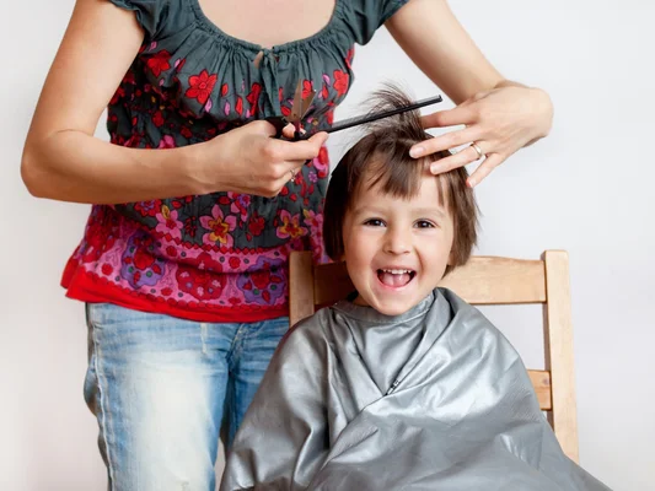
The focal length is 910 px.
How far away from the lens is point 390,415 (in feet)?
4.00

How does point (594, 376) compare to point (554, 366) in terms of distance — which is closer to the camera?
point (554, 366)

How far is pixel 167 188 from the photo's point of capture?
1.10 m

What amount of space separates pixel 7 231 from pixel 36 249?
3.0 inches

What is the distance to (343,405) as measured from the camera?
1.25m

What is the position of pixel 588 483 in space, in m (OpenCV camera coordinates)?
(0.34, 0.31, 1.20)

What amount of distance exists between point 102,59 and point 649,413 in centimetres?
148

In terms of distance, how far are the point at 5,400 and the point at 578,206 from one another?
54.8 inches

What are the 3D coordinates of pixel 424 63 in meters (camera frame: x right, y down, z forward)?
(0.15, -0.29, 1.43)

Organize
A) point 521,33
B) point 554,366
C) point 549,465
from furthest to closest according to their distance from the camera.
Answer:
1. point 521,33
2. point 554,366
3. point 549,465

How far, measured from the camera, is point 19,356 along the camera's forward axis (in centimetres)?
212

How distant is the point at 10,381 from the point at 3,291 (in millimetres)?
216

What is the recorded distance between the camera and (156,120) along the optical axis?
4.23 feet

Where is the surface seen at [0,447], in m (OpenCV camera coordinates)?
(-0.78, 0.48, 2.16)

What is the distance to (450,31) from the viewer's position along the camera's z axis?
1.39m

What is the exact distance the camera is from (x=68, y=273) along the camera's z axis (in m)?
1.37

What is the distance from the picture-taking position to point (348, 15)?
1.32 m

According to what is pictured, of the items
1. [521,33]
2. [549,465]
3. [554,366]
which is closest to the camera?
[549,465]

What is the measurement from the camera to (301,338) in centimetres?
132

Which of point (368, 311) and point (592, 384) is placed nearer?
point (368, 311)

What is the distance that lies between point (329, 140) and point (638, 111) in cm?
67

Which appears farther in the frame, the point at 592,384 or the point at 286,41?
the point at 592,384

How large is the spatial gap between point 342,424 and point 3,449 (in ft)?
4.16
